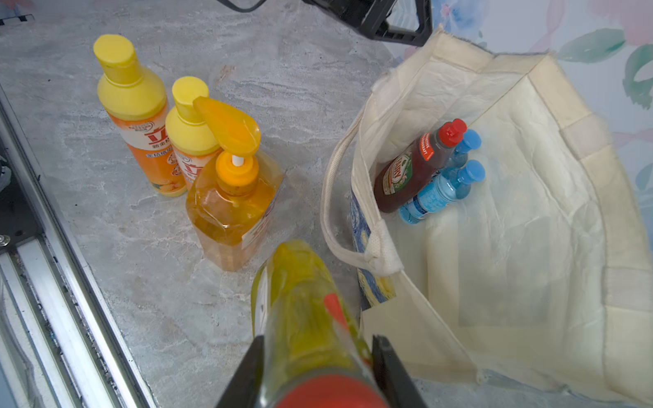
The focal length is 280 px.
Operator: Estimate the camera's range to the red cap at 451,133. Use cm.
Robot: 36 cm.
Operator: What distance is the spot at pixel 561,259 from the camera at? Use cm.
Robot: 32 cm.
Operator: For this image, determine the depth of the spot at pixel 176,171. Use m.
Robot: 0.37 m.
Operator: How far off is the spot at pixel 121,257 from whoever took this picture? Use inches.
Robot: 15 in.
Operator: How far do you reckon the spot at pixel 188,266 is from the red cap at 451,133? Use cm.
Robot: 40 cm.
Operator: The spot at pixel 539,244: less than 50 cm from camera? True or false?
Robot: True.
